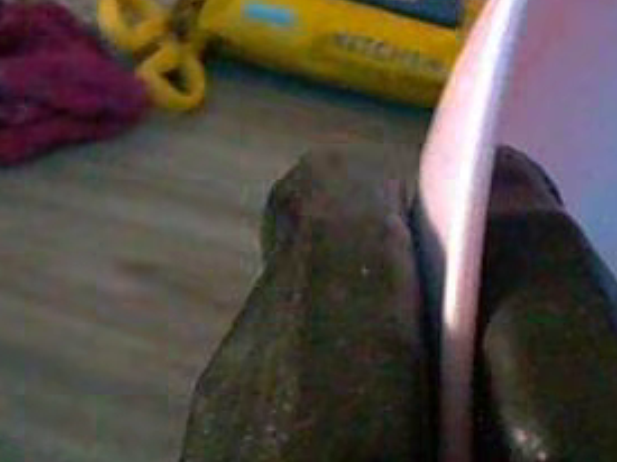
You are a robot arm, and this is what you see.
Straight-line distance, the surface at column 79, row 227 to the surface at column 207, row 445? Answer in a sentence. In the real scene, the surface at column 79, row 227 and the surface at column 207, row 445 are separated by 29.1 cm, point to point.
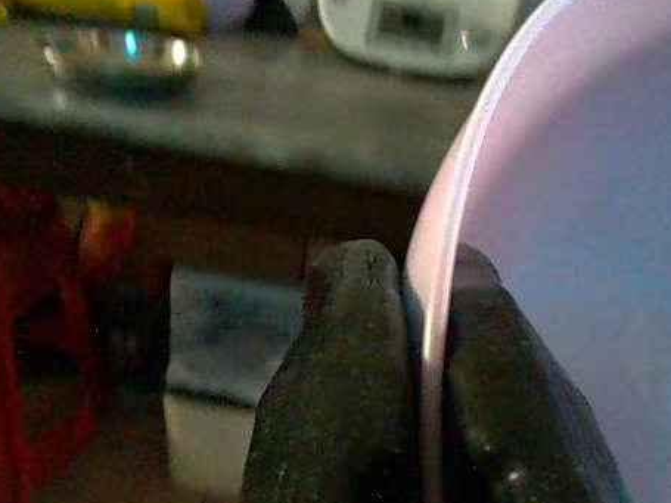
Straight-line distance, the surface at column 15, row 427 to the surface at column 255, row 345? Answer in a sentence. In the real scene, the surface at column 15, row 427 and the surface at column 255, row 345 are separated by 35.2 cm, point to point.
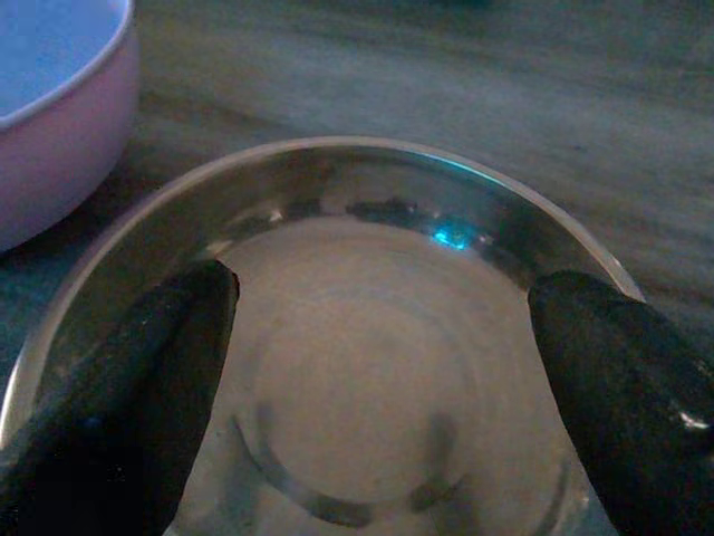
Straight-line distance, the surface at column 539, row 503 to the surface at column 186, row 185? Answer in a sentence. In the real scene, the surface at column 539, row 503 and the surface at column 186, row 185 are separated by 13.4 cm, point to point.
